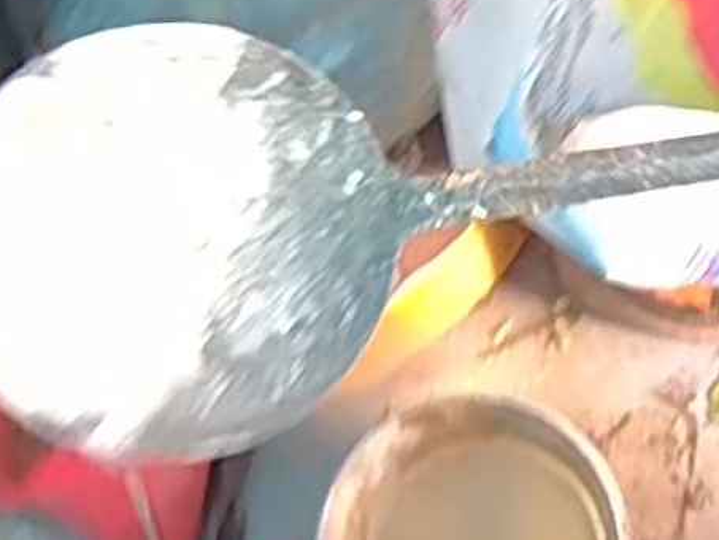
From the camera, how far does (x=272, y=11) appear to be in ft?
2.644

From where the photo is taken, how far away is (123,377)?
0.310m

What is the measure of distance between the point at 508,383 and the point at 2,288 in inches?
40.38

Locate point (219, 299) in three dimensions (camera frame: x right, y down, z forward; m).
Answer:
(-0.037, 0.007, 0.330)

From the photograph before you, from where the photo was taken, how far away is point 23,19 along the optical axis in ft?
3.019

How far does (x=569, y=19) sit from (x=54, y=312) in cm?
21.0

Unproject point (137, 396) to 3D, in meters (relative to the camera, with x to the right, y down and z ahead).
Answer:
(-0.054, 0.030, 0.310)

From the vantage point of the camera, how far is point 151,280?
0.322 m

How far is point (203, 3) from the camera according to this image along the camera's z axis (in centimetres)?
79.5

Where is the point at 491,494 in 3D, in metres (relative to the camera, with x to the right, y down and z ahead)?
(0.140, 0.232, 1.250)

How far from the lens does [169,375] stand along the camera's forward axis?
0.317m

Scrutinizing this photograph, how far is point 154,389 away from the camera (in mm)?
314

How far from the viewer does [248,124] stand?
0.333 metres

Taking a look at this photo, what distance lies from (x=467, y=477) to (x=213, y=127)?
965mm

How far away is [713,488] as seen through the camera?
1224 millimetres

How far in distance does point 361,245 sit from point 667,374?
101.0cm
